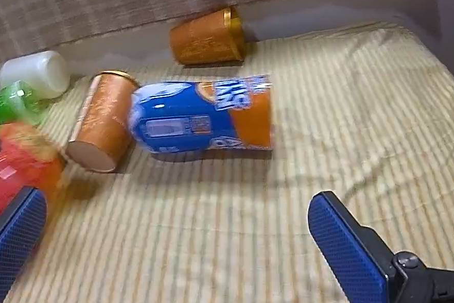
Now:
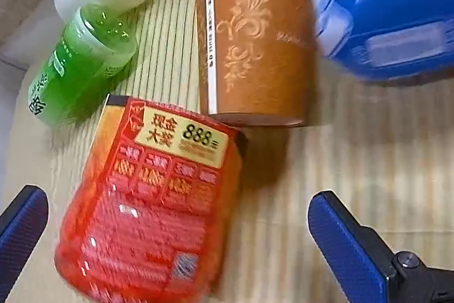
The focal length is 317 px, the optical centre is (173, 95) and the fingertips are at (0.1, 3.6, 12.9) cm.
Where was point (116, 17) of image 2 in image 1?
[36, 99]
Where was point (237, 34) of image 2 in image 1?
[95, 110]
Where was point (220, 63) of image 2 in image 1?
[83, 121]
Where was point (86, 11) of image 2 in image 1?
[21, 84]
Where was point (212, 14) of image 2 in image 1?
[88, 101]
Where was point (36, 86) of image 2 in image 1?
out of view
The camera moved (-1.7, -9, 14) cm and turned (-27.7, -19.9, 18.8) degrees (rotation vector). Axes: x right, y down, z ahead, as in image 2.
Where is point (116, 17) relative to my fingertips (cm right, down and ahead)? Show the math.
Match in image 1: (36, 99)
Lens distortion: too large to triangulate
Depth by eye ≈ 28.7 cm
Right of the camera ≈ -5.4 cm
Down from the camera ≈ -7.3 cm
From the fingertips = (right, down, depth) − fingertips = (-5.4, -7.3, 28.7) − (0.1, 3.6, 12.9) = (-5.5, -10.9, 15.8) cm
Between the fingers? no
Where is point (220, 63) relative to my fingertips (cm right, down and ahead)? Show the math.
Match in image 1: (83, 121)
Lens distortion: small
With the camera's turn undone = (83, 121) rotated by (27.7, 19.9, -18.8) degrees = (181, -25)
Shift in y = -25 − 63 = -88 px
Pixels from centre = -25 − 95 = -120 px
Depth = (focal length × move down − pixels from centre × move ahead) ÷ shift = (317 × (-9) − (-120) × 14) ÷ (-88) = (-2853 − (-1680)) ÷ (-88) = -1173 ÷ (-88) = 13.3 cm
Right of the camera = (x − centre x) × depth ÷ focal length = (220 − 173) × 13.3 ÷ 317 = 2.0 cm
Down from the camera = (y − centre y) × depth ÷ focal length = (63 − 95) × 13.3 ÷ 317 = -1.3 cm
From the fingertips = (right, down, depth) − fingertips = (2.0, -1.3, 13.3) − (0.1, 3.6, 12.9) = (1.9, -4.9, 0.4) cm
Between the fingers? no
